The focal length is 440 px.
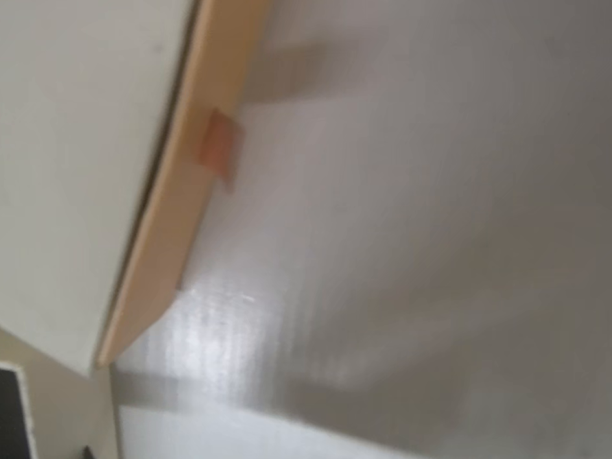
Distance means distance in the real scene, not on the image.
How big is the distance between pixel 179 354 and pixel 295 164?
0.177ft

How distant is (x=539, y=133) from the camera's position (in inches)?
3.63

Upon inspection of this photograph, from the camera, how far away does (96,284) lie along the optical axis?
2.78 inches

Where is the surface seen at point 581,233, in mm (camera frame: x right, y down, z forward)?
(51, 1, 95)

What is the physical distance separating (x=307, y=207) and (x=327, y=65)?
0.026m

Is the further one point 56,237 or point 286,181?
point 286,181

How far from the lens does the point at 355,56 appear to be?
9.0 centimetres

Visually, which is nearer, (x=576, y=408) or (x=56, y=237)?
(x=56, y=237)

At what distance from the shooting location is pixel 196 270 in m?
0.103

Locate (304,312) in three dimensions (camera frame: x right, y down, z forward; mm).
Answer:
(-1, 18, 103)

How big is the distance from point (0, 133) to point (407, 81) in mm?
74

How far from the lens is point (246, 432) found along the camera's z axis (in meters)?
0.110

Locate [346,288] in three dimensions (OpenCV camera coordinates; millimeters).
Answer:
(8, 13, 101)

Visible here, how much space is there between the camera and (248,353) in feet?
0.347

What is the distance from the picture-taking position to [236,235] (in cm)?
10.0

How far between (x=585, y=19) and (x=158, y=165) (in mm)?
76

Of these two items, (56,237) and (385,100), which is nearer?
(56,237)

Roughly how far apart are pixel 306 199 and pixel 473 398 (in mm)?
56

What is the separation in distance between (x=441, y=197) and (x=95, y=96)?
0.067 m

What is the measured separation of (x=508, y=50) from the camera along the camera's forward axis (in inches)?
3.54

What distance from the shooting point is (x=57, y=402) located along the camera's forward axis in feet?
0.295
